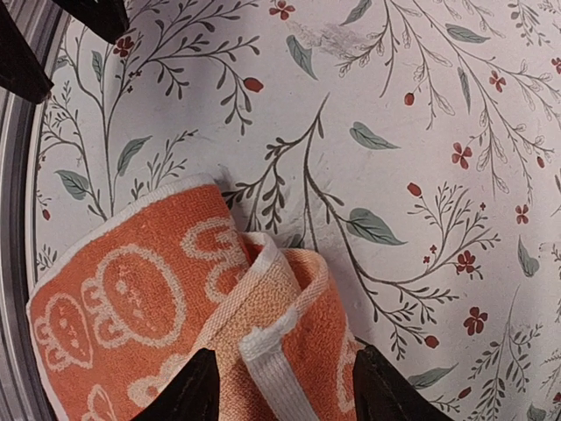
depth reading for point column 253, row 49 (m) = 0.15
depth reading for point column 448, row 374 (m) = 0.14
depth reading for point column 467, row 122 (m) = 0.14
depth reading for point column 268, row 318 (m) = 0.11
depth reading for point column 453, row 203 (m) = 0.14
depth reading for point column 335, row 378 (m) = 0.10
